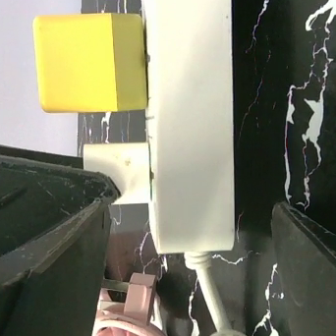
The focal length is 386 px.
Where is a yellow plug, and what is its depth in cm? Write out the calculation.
Pixel: (88, 63)
Opposite edges: (88, 14), (91, 112)
Apparent size = sqrt((91 - 88)**2 + (112 - 14)**2) = 98 px
True size ~ 4.0 cm
Distance from the camera = focal length * true size / apparent size = 386 * 4.0 / 98 = 15.8 cm
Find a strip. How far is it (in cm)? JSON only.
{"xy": [188, 68], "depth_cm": 14.0}
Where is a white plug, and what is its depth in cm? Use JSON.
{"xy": [118, 171], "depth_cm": 16.5}
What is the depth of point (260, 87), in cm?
15.8
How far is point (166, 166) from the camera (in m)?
0.146
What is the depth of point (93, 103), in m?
0.161
